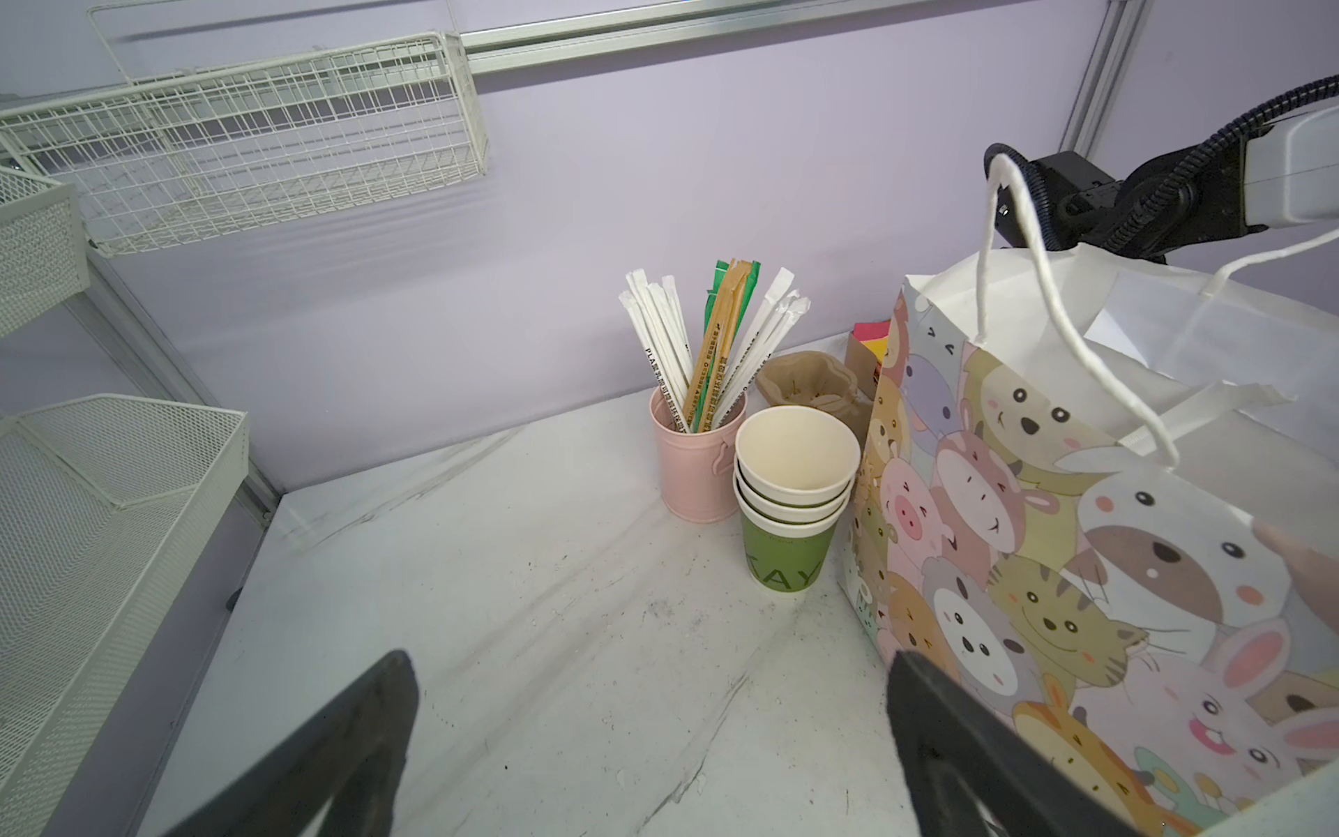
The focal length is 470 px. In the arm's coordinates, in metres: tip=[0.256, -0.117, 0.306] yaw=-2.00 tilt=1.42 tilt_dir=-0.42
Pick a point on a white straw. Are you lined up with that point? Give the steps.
White straw: pixel (625, 298)
Spot straight below the gripper: below the picture
Error right in the picture ≈ -0.032 m
Error up in the picture ≈ 0.383 m
Picture right, in the arm's axes = (cos(yaw), sin(yaw)) = (cos(-2.00), sin(-2.00)) = (-0.416, -0.909)
Picture up, in the arm's axes = (-sin(yaw), cos(yaw)) = (0.909, -0.416)
Move = error right × picture right + error up × picture up = -0.032 × (-0.416, -0.909) + 0.383 × (0.909, -0.416) = (0.361, -0.130) m
New position = tip + move = (0.256, -0.117) + (0.361, -0.130) = (0.617, -0.247) m
Distance to move = √(0.361² + (-0.130)²) = 0.384 m
Lined up (within 0.02 m)? 0.384 ≥ 0.02, so no
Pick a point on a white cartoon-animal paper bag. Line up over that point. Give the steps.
White cartoon-animal paper bag: pixel (1123, 612)
Spot straight below the gripper: below the picture
Error right in the picture ≈ 0.159 m
Error up in the picture ≈ 0.047 m
Picture right, in the arm's axes = (cos(yaw), sin(yaw)) = (cos(-2.00), sin(-2.00)) = (-0.416, -0.909)
Picture up, in the arm's axes = (-sin(yaw), cos(yaw)) = (0.909, -0.416)
Move = error right × picture right + error up × picture up = 0.159 × (-0.416, -0.909) + 0.047 × (0.909, -0.416) = (-0.023, -0.164) m
New position = tip + move = (0.256, -0.117) + (-0.023, -0.164) = (0.233, -0.281) m
Distance to move = √((-0.023)² + (-0.164)²) = 0.166 m
Lined up before the move (within 0.02 m)? 0.166 ≥ 0.02, so no
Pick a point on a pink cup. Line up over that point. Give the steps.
Pink cup: pixel (694, 457)
Spot straight below the gripper: below the picture
Error right in the picture ≈ 0.020 m
Error up in the picture ≈ 0.284 m
Picture right, in the arm's axes = (cos(yaw), sin(yaw)) = (cos(-2.00), sin(-2.00)) = (-0.416, -0.909)
Picture up, in the arm's axes = (-sin(yaw), cos(yaw)) = (0.909, -0.416)
Move = error right × picture right + error up × picture up = 0.020 × (-0.416, -0.909) + 0.284 × (0.909, -0.416) = (0.250, -0.136) m
New position = tip + move = (0.256, -0.117) + (0.250, -0.136) = (0.506, -0.253) m
Distance to move = √(0.250² + (-0.136)²) = 0.285 m
Lined up before the move (within 0.02 m)? 0.285 ≥ 0.02, so no
